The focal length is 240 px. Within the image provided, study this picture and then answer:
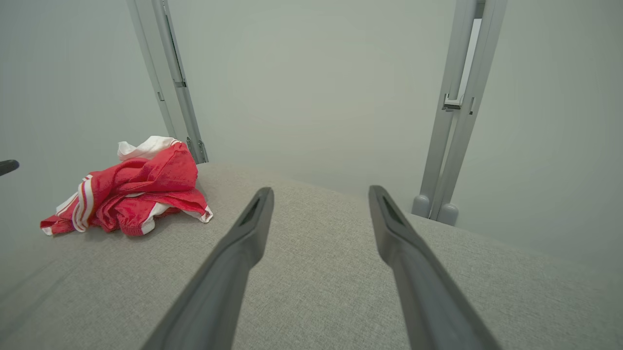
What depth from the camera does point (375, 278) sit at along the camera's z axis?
26.1 cm

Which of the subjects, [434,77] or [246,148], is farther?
[246,148]

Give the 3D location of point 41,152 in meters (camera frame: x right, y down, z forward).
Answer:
(-0.840, -0.066, 0.709)

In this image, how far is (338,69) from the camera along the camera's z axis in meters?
0.628

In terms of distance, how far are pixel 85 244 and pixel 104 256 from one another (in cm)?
5.9

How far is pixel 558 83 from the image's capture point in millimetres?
404

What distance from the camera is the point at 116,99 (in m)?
0.845

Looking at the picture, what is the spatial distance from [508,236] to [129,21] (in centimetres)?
133.7

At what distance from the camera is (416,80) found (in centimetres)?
53.9

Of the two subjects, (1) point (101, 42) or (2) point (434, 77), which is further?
(1) point (101, 42)

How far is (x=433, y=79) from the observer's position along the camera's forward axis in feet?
1.702

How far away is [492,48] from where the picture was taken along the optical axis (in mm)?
437

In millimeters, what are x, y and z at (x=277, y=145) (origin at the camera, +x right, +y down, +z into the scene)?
(-122, -105, 868)

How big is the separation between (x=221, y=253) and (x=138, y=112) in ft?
3.589

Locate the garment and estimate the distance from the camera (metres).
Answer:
[136,194], 0.351 metres

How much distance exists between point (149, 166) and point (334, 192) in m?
0.307

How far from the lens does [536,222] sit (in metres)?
0.506

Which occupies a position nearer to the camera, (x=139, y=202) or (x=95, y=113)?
(x=139, y=202)
